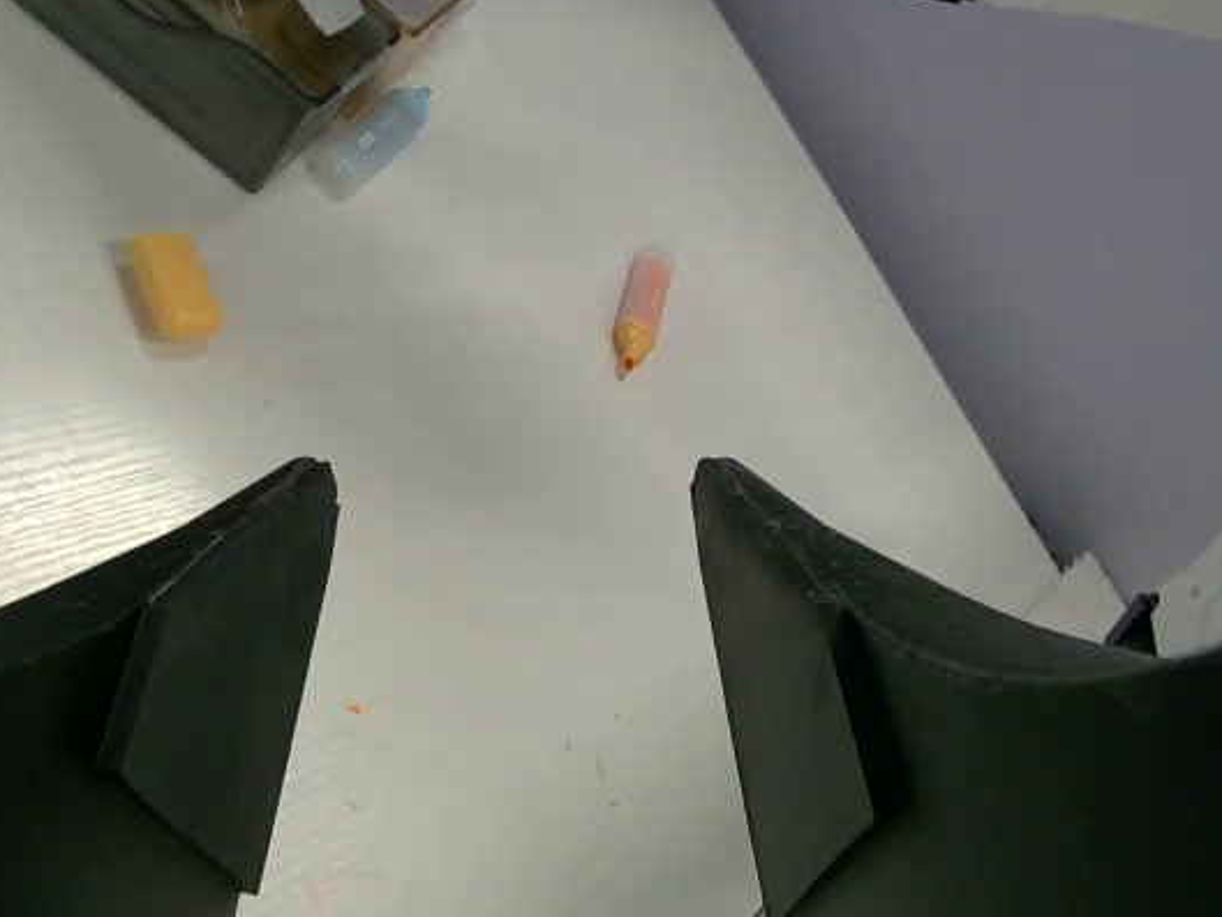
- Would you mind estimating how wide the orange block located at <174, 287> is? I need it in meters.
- The width of the orange block located at <174, 287> is 0.024m.
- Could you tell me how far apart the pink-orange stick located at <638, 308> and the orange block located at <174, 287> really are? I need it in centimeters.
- In the real scene, the pink-orange stick located at <638, 308> and the orange block located at <174, 287> are separated by 25.6cm, point to point.
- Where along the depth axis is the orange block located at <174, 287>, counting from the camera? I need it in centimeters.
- In camera coordinates, the orange block located at <174, 287> has a depth of 32.3cm.
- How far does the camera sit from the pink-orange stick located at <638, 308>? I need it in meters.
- The pink-orange stick located at <638, 308> appears at a camera distance of 0.500m.
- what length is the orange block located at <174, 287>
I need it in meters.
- The longest measurement of the orange block located at <174, 287> is around 0.042m.
